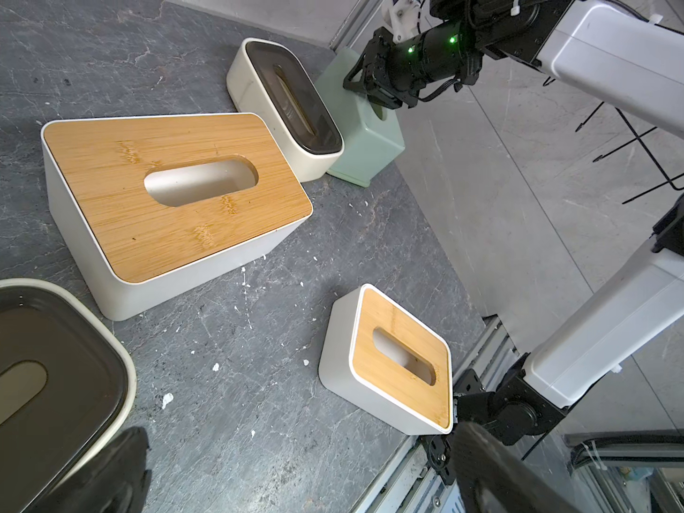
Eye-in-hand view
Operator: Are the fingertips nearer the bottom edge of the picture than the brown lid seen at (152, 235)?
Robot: Yes.
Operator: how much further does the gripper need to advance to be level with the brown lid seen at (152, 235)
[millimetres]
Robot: Roughly 159 mm ahead of the tips.
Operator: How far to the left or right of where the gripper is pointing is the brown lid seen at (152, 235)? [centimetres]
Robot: For the brown lid seen at (152, 235): 11.2 cm left.
